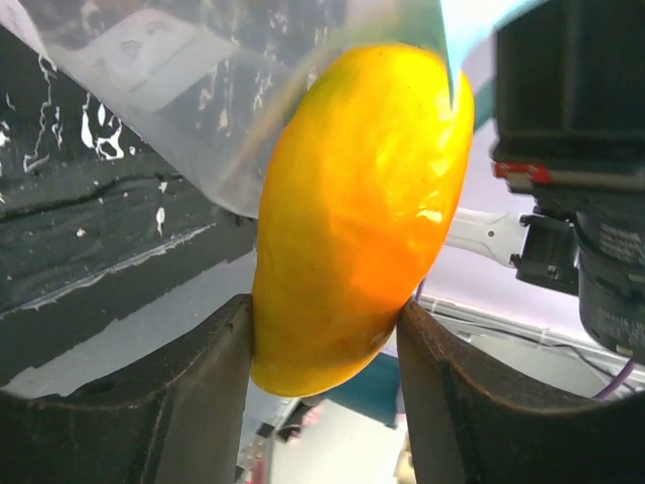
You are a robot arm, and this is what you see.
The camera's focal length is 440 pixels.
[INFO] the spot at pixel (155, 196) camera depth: 41.6 cm.
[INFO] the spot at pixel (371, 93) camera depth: 10.0 cm.
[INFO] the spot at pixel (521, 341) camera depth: 81.0 cm.
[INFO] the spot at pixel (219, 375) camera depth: 9.1 cm.
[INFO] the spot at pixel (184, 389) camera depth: 7.0 cm.
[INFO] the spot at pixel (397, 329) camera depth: 12.5 cm.
